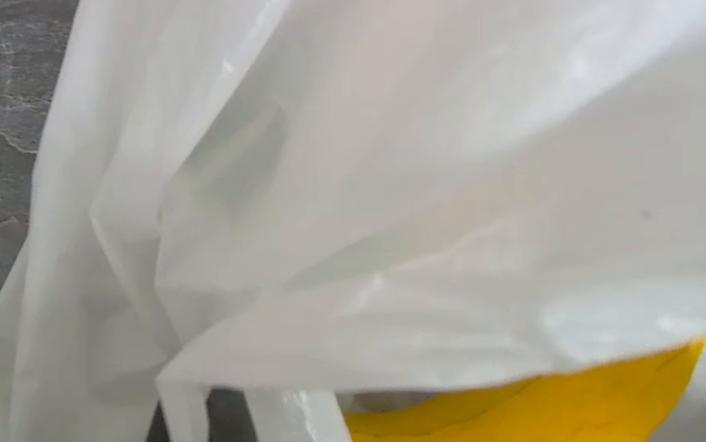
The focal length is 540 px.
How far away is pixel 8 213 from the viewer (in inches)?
5.17

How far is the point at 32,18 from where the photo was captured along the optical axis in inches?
5.07

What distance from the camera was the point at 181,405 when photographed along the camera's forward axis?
77mm

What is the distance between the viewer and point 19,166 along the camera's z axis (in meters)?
0.131

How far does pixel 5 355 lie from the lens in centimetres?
13.4

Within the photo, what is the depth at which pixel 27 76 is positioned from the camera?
13.0cm
